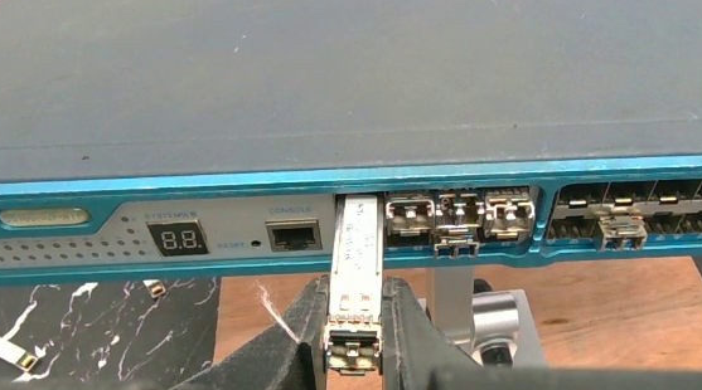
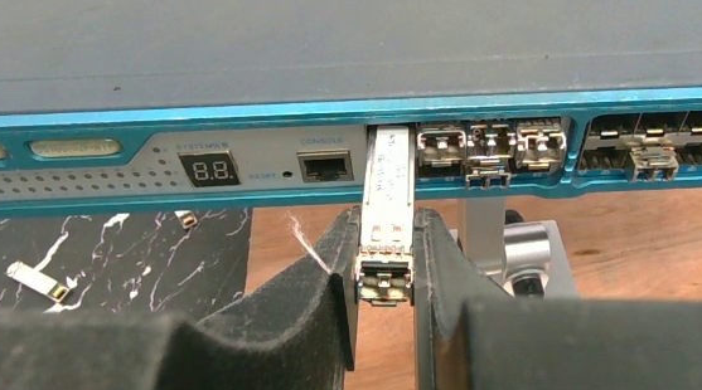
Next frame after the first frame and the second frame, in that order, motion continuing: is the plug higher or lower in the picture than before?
Higher
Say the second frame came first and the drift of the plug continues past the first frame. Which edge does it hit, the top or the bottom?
The bottom
